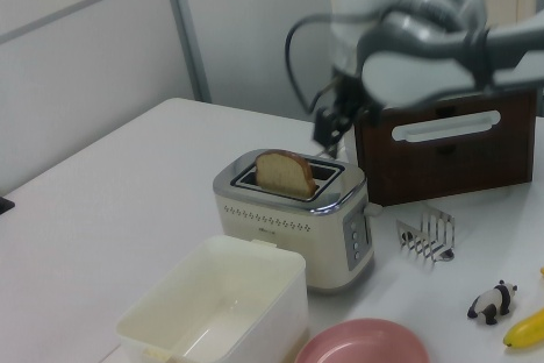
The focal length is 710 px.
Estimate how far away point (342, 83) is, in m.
0.911
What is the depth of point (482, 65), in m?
0.681
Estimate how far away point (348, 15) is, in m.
0.815
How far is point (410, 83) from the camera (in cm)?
72.1
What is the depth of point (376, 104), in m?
0.991
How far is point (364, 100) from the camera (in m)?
0.925
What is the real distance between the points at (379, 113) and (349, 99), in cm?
11.8
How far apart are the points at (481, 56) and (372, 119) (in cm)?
39.5
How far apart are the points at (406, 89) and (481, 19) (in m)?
0.140
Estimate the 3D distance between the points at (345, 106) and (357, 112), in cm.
2.4
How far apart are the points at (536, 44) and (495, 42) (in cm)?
3.8
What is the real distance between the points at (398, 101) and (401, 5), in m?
0.106
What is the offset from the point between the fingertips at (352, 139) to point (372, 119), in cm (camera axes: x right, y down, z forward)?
2.9, -3.0, 1.3
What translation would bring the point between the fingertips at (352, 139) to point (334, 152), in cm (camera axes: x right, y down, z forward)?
-2.5, 2.2, -4.0
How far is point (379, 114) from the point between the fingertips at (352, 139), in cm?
5.3
